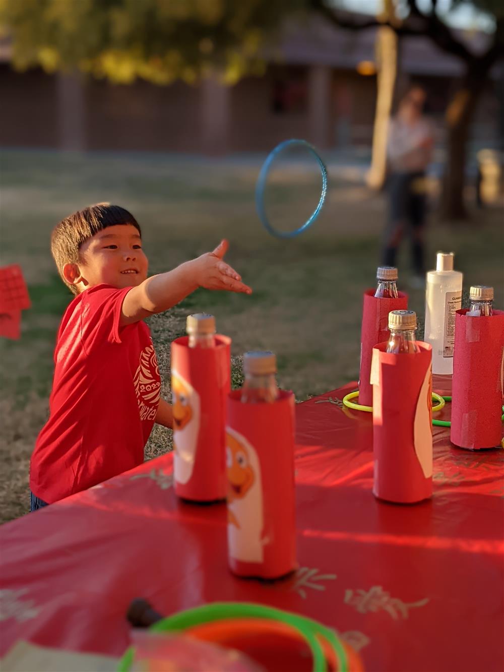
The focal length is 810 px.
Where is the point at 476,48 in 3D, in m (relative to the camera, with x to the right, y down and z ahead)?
(6.90, -8.86, 25.08)

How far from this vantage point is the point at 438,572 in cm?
100

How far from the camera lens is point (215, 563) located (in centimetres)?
101

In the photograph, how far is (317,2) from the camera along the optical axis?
9023 mm

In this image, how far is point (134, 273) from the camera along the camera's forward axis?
1696mm

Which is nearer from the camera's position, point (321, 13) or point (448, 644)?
point (448, 644)

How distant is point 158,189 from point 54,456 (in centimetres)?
1393

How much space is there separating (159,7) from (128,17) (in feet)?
1.13

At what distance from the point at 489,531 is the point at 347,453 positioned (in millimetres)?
330

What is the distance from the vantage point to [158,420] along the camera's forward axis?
6.06ft

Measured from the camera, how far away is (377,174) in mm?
14812

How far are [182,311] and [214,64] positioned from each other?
7.54 meters

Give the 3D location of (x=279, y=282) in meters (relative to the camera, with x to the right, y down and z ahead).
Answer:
(0.25, -0.50, 7.56)

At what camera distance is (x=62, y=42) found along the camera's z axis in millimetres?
8930

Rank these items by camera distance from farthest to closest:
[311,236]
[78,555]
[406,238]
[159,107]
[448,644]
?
[159,107] → [311,236] → [406,238] → [78,555] → [448,644]

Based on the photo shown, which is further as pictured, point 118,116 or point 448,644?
point 118,116

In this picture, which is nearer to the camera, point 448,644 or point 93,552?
point 448,644

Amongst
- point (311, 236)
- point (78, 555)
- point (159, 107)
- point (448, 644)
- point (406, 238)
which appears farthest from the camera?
point (159, 107)

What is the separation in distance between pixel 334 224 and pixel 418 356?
10977mm

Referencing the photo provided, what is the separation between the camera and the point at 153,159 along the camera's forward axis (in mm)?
21891

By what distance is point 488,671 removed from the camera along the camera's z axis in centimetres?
83

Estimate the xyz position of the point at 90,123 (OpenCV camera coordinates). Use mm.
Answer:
(-4561, -6010, 23078)

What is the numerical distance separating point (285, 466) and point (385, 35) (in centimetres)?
1269
